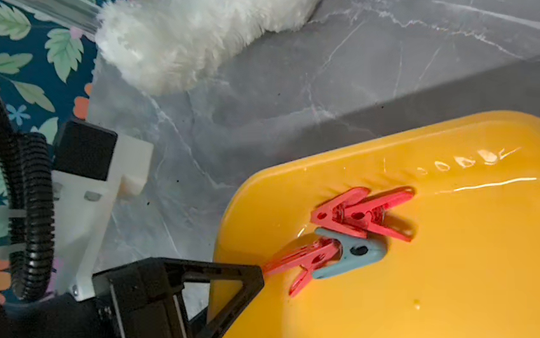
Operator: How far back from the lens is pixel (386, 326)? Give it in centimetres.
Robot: 26.4 centimetres
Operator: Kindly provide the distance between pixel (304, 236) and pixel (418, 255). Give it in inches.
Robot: 3.6 inches
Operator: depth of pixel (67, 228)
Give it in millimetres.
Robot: 247 millimetres
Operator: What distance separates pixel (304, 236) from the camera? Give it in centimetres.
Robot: 31.8 centimetres
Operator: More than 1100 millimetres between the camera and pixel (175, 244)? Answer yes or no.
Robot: No
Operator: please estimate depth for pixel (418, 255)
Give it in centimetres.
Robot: 25.4 centimetres
